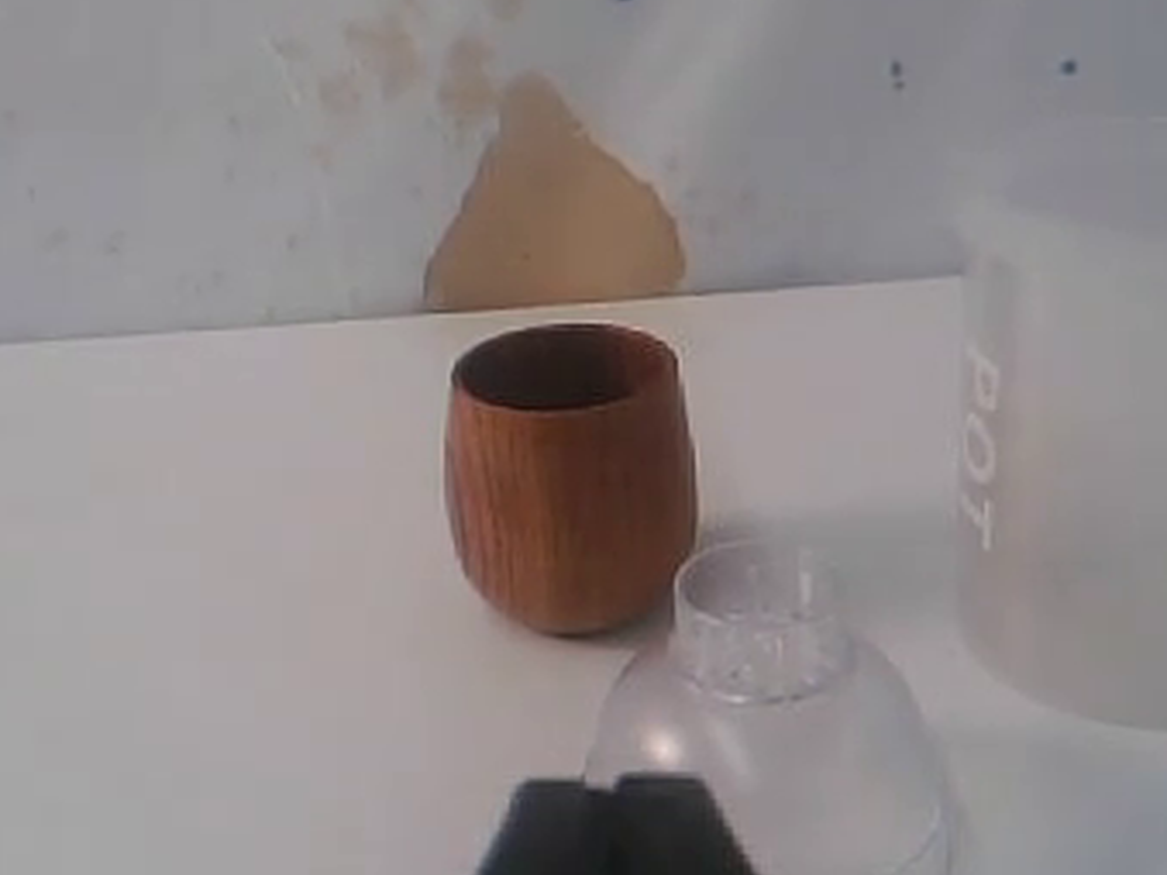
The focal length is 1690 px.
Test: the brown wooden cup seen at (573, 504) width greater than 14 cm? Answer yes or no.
no

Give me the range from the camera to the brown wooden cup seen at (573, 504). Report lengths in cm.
47.5 cm

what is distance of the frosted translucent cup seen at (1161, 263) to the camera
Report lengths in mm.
393 mm

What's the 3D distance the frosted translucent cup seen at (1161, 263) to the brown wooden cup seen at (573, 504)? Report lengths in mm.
170 mm

